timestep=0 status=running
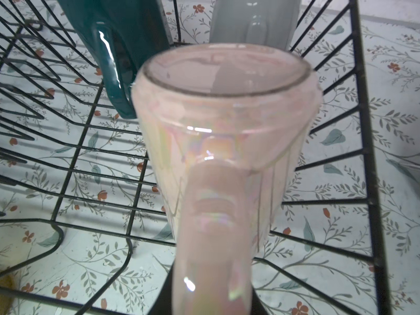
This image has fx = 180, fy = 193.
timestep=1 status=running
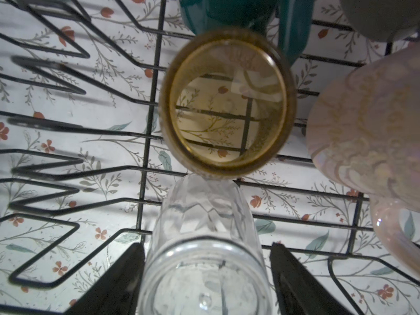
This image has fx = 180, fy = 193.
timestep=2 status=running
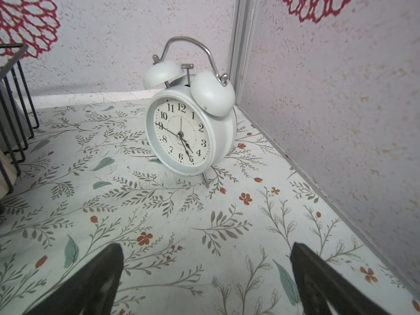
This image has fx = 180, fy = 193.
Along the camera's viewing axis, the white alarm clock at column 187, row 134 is 21.4 cm out.
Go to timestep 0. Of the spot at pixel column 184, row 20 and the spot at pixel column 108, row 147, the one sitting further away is the spot at pixel column 184, row 20.
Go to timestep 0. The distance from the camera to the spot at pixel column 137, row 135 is 22.7 cm.
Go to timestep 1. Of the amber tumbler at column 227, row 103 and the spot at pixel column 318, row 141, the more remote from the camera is the amber tumbler at column 227, row 103.
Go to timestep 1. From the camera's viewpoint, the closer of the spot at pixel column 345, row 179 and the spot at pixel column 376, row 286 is the spot at pixel column 345, row 179.
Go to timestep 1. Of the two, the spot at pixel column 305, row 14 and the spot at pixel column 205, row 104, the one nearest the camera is the spot at pixel column 305, row 14.
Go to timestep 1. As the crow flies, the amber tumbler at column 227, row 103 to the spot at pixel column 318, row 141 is 8.1 cm.
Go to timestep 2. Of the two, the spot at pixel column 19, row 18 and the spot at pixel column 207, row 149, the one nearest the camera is the spot at pixel column 207, row 149.
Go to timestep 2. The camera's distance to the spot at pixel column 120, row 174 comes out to 24.6 cm.
